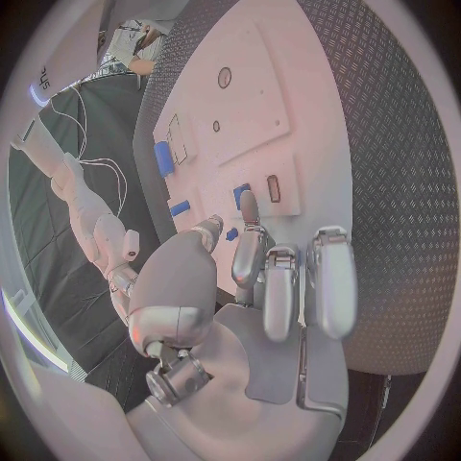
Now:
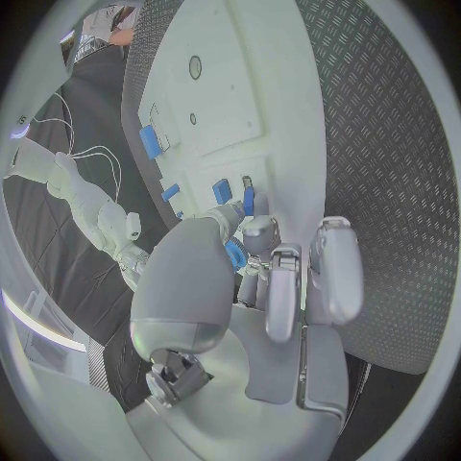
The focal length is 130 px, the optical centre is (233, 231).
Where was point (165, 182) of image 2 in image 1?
[173, 201]
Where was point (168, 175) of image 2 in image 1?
[177, 193]
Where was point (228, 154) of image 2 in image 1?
[251, 157]
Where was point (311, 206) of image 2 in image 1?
[338, 199]
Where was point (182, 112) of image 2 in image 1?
[205, 122]
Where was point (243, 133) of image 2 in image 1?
[270, 131]
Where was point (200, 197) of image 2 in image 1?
[212, 213]
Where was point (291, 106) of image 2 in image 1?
[314, 105]
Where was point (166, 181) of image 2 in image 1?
[174, 200]
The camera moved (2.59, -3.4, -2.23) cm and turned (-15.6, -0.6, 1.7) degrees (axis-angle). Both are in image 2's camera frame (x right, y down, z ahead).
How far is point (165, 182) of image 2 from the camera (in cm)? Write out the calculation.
In image 1: (173, 201)
Lens distortion: too large to triangulate
Depth ~ 31.2 cm
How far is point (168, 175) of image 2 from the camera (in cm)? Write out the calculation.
In image 1: (177, 193)
Lens distortion: too large to triangulate
Depth ~ 28.6 cm
